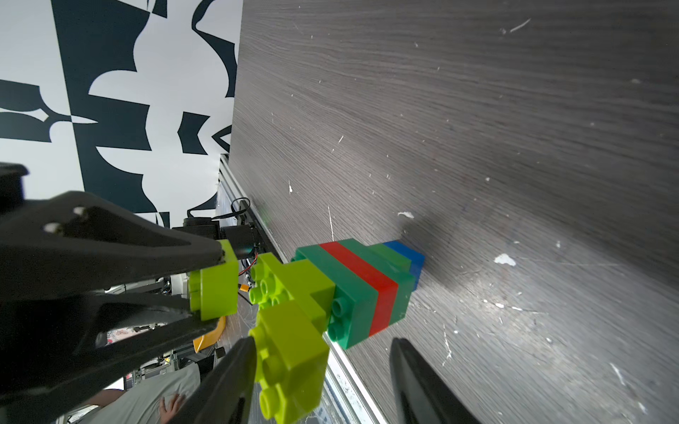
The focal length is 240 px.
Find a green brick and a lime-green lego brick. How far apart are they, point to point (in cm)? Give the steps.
Green brick: pixel (354, 301), depth ≈ 13.5 cm
Lime-green lego brick: pixel (295, 280), depth ≈ 14.4 cm
Gap in the image plane ≈ 3.6 cm
Depth gap = 14.4 − 13.5 = 0.9 cm
Total distance = √(gap in the image plane² + depth gap²) = √(3.6² + 0.9²) = 3.7 cm
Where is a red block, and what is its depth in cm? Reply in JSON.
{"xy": [361, 268], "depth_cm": 16.5}
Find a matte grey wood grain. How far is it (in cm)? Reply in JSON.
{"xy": [505, 133], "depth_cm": 14.8}
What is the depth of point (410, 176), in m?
0.205
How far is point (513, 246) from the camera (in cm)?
14.9
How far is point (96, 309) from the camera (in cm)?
13.1
